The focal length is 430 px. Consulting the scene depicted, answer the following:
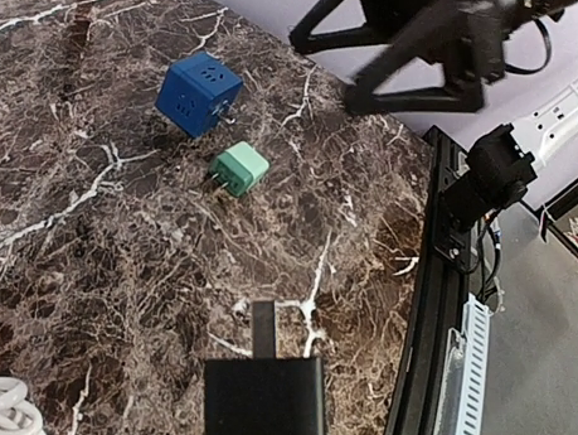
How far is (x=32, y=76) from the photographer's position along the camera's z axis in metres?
0.38

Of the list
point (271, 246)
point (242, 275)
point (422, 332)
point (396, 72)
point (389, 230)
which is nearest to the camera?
point (396, 72)

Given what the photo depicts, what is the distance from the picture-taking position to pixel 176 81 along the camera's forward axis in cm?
40.3

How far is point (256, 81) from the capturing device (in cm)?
55.3

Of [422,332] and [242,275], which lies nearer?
[242,275]

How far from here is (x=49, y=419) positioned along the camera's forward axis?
23.0 cm

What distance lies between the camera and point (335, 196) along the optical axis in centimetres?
49.3

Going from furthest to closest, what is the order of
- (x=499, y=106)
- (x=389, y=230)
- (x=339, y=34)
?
(x=499, y=106)
(x=389, y=230)
(x=339, y=34)

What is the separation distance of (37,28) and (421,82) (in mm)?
595

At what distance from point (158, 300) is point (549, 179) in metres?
0.74

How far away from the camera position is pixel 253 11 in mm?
715

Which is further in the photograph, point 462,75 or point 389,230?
point 389,230

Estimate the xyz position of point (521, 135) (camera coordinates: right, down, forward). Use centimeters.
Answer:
(28.9, -10.2, 47.7)

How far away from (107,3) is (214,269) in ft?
1.36

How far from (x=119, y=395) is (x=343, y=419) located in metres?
0.18

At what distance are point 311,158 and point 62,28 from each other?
347 mm

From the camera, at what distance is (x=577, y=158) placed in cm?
68.0

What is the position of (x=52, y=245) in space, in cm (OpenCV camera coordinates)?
(-18.2, 2.0, 29.9)

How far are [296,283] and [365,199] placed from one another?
171mm

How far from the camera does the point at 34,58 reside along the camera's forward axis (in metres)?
0.39

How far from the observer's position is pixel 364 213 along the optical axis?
0.50 meters

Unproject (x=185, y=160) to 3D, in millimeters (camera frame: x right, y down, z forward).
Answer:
(-101, -56, 414)

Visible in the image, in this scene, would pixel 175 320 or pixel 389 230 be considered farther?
pixel 389 230
